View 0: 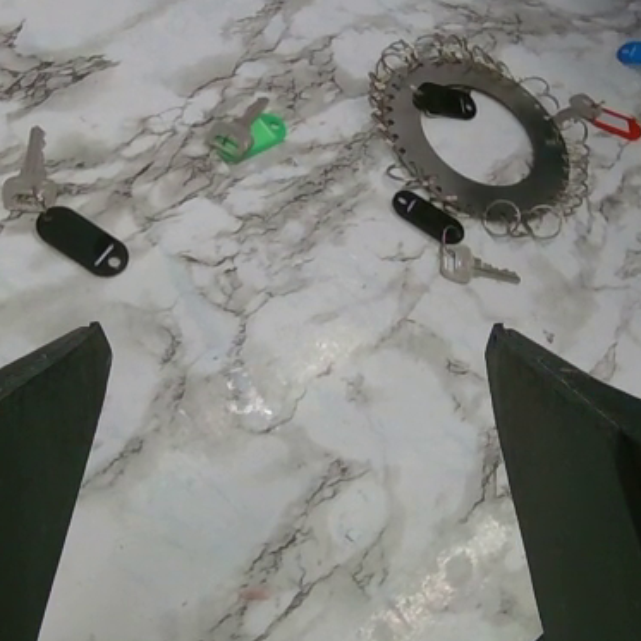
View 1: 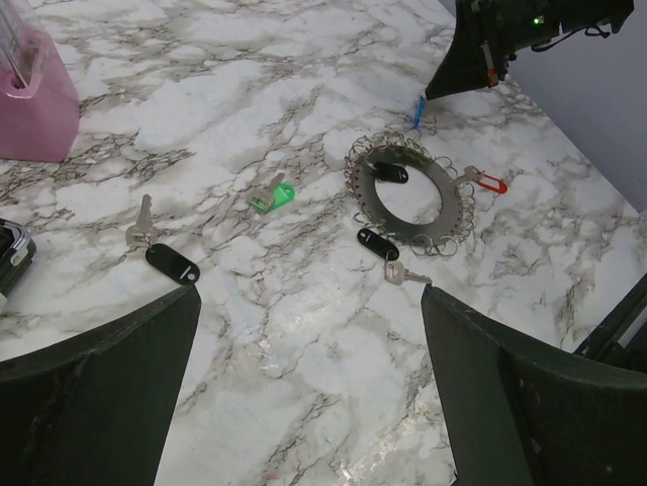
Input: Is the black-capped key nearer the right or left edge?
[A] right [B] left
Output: B
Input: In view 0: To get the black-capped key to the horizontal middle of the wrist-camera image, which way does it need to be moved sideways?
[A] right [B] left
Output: A
